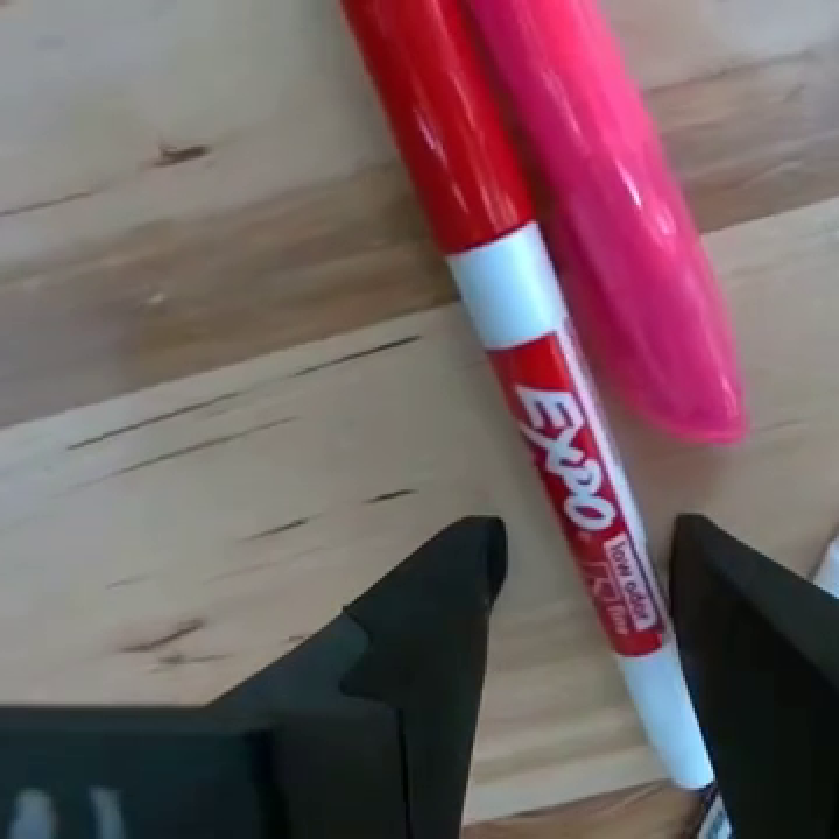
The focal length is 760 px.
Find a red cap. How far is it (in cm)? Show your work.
Pixel: (483, 220)
Edge pixels: (391, 131), (489, 93)
Size in pixels = sqrt((489 - 391)^2 + (131 - 93)^2) = 105 px
Physical size: about 1.1 cm
Depth = focal length * physical size / size in pixels = 760 * 1.1 / 105 = 8.0 cm
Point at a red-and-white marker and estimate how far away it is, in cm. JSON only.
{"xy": [504, 266], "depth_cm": 8.4}
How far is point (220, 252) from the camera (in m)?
0.09
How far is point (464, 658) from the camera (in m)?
0.08
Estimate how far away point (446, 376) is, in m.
0.09
